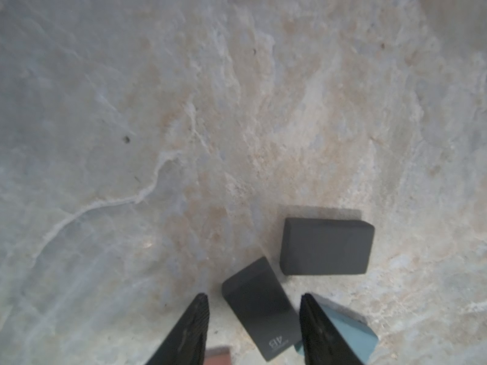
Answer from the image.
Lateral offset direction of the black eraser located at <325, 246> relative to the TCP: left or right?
Right
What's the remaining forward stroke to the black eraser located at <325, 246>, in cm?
1.2cm
